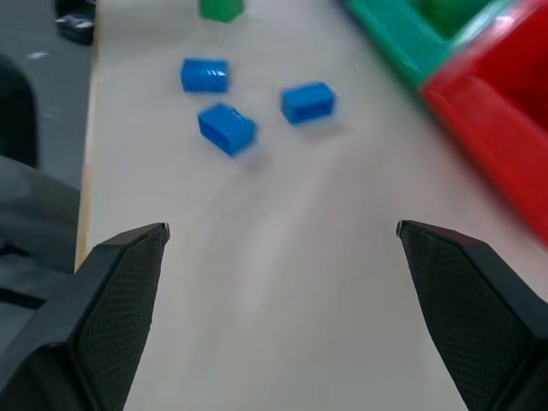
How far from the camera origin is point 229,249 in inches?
6.59

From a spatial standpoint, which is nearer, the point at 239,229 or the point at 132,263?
the point at 132,263

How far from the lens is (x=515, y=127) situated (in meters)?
0.17

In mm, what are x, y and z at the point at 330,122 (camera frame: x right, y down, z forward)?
(41, -55, 228)

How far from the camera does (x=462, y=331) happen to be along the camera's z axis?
0.234 feet

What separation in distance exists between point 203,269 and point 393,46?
0.20 meters

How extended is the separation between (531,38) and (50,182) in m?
0.47

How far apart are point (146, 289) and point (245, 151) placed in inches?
5.43

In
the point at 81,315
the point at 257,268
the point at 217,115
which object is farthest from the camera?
the point at 217,115

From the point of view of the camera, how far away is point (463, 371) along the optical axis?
71 mm

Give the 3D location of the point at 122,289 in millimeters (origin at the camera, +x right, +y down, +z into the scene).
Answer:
(-30, 18, 69)

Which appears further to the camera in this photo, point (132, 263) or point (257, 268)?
point (257, 268)

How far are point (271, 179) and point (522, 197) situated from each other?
0.13 m

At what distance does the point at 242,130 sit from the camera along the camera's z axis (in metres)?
0.20

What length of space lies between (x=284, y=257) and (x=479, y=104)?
133 millimetres

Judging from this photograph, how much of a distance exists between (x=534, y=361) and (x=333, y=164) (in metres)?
0.16

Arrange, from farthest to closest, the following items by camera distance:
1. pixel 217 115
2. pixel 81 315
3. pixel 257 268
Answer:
1. pixel 217 115
2. pixel 257 268
3. pixel 81 315

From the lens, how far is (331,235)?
17.3 centimetres

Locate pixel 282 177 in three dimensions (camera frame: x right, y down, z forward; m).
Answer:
(0.007, -0.016, 0.197)

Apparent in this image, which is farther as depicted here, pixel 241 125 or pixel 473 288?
pixel 241 125

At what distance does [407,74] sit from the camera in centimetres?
22.3

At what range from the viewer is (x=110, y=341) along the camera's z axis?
0.208 ft

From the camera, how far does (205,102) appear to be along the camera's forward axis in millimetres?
238
